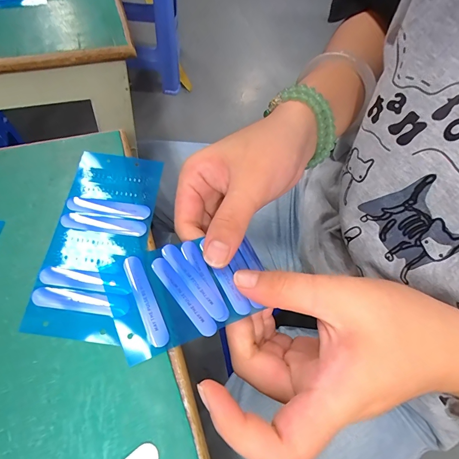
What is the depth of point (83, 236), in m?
0.180
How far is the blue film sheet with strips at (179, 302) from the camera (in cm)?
17.3
